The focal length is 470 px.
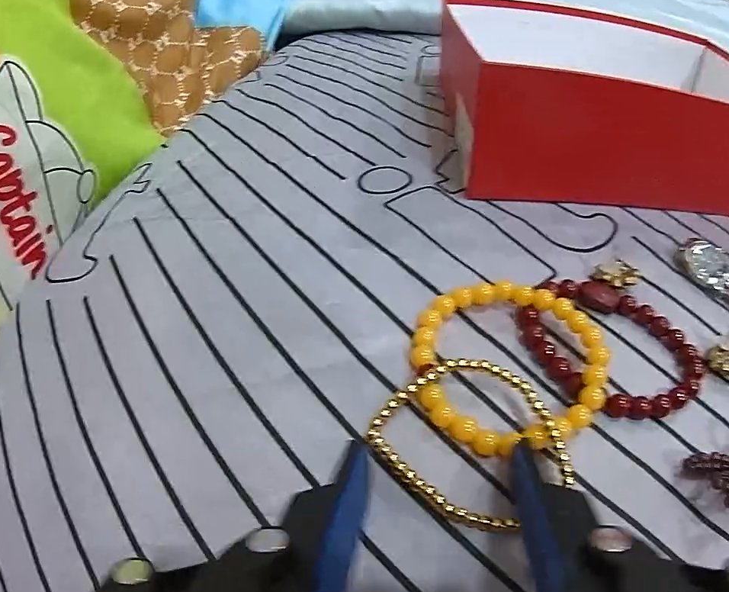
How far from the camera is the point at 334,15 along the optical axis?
1.337 feet

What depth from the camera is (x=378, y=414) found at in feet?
0.445

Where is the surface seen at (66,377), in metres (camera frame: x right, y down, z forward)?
(-0.116, 0.028, 0.152)

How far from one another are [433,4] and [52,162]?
35.7 cm

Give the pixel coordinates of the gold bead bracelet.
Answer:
[471,441]

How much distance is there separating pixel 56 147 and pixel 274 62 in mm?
230

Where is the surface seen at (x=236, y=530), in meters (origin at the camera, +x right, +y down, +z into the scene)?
(-0.037, 0.063, 0.114)

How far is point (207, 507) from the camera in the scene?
0.389ft

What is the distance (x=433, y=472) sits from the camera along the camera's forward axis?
12.3 cm

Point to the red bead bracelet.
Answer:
(612, 349)

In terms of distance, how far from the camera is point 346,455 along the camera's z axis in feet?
0.377

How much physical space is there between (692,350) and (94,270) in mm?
251

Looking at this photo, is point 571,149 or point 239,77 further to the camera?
point 239,77

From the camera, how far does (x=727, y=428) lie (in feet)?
0.390

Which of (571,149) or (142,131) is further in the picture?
(142,131)

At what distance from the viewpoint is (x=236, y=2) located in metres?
0.399

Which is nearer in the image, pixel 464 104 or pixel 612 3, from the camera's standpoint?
pixel 464 104

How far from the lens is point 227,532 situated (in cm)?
11.4

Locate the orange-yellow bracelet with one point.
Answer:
(505, 353)

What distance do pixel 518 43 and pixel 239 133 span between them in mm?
212
